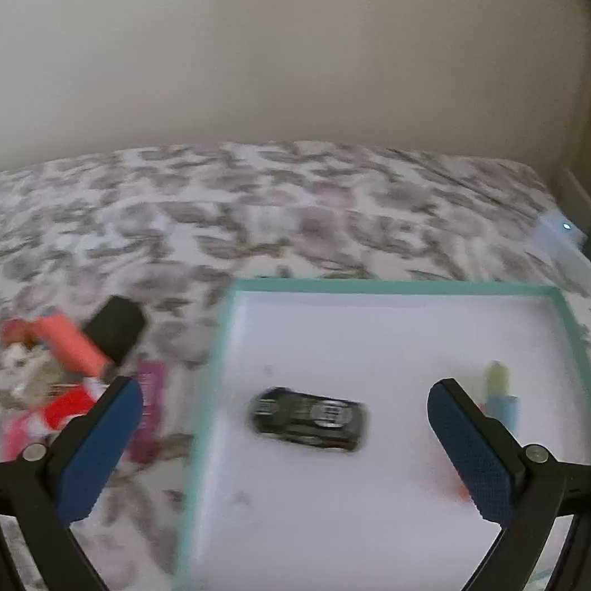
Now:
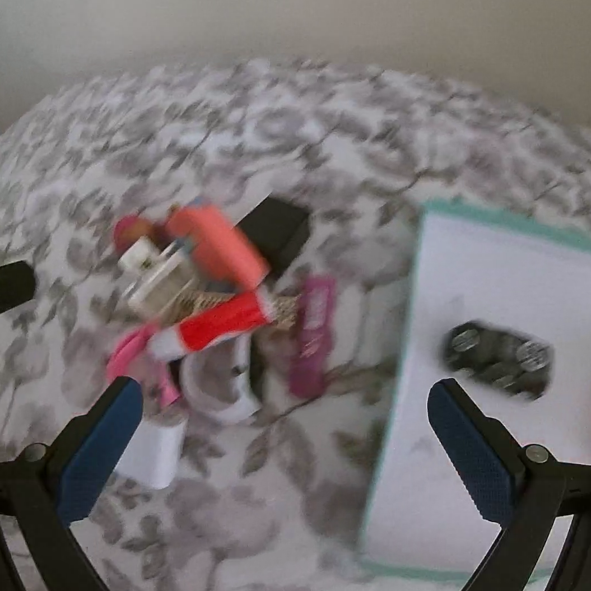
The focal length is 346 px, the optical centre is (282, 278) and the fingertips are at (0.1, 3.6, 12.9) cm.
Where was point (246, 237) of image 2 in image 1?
[87, 336]
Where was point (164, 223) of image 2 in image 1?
[34, 327]
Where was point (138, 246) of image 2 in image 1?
[14, 348]
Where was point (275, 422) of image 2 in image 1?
[125, 483]
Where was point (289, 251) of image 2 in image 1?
[125, 342]
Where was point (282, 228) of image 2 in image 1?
[115, 325]
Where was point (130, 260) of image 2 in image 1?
[9, 360]
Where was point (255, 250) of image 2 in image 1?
[95, 346]
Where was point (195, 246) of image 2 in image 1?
[53, 346]
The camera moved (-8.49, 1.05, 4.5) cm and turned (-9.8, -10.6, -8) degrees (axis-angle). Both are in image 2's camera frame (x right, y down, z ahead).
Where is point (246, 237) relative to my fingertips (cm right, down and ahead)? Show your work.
Match in image 1: (87, 336)
Lens distortion: too large to triangulate
Depth by eye ≈ 22.6 cm
Right of the camera = (x - centre x) · depth / focal length = (246 - 282) · 22.6 / 346 = -2.4 cm
Down from the camera = (y - centre y) · depth / focal length = (237 - 278) · 22.6 / 346 = -2.7 cm
From the fingertips = (right, down, depth) - fingertips = (-2.4, -2.7, 22.6) - (0.1, 3.6, 12.9) = (-2.5, -6.3, 9.7) cm
Is that point where the fingertips would close? no
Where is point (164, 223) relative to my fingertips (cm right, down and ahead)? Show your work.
Match in image 1: (34, 327)
Lens distortion: too large to triangulate
Depth by eye ≈ 23.6 cm
Right of the camera ≈ -8.4 cm
Down from the camera ≈ -4.0 cm
From the fingertips = (right, down, depth) - fingertips = (-8.4, -4.0, 23.6) - (0.1, 3.6, 12.9) = (-8.5, -7.6, 10.7) cm
Is that point where the fingertips would close? no
